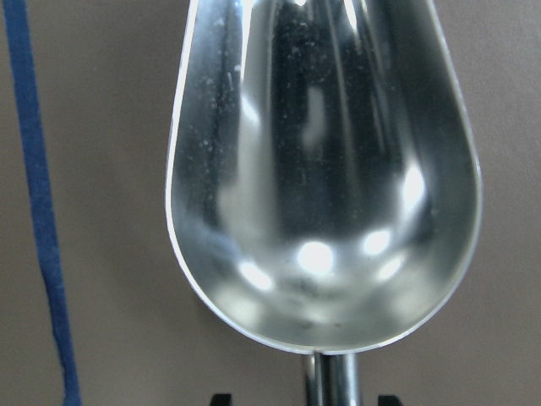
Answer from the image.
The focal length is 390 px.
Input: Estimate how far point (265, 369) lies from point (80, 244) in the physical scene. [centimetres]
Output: That's roughly 10 centimetres.
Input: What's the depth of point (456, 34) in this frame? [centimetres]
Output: 16 centimetres, roughly.
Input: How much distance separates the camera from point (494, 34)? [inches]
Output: 6 inches.
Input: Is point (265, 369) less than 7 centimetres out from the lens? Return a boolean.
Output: False
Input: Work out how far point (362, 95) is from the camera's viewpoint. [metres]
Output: Somewhere near 0.16 metres.
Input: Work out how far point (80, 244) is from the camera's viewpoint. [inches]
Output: 7 inches.
